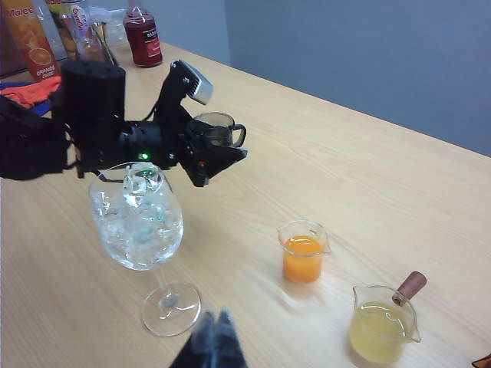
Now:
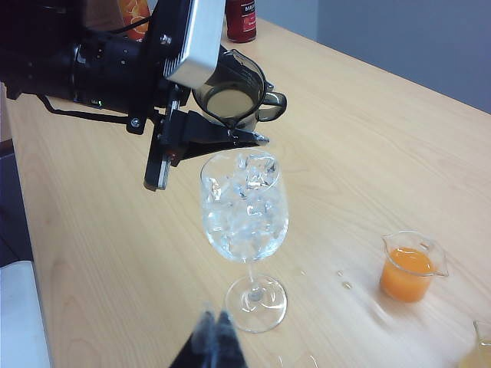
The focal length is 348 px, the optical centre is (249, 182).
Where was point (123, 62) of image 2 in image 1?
moved
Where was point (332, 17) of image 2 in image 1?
[241, 39]
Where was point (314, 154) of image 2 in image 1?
hidden
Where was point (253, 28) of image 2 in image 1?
[158, 53]
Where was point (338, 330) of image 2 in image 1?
[248, 318]
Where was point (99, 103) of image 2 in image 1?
moved
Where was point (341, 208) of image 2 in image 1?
[248, 210]
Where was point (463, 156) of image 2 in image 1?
[348, 153]
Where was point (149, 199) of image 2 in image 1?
[58, 229]
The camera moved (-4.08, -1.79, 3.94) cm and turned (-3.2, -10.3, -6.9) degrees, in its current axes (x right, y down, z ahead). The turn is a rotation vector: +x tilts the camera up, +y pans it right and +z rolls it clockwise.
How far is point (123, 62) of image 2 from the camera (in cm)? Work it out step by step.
Match in image 1: it moved, so can't triangulate
Estimated depth ≈ 25.1 cm
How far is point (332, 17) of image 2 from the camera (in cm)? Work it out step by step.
Match in image 1: (241, 39)
Lens distortion: small
Without the rotation = (241, 39) rotated by (3.2, 10.3, 6.9) degrees = (324, 17)
Shift in x = 324 − 332 = -8 px, too small to triangulate
Estimated depth ≈ 233.0 cm
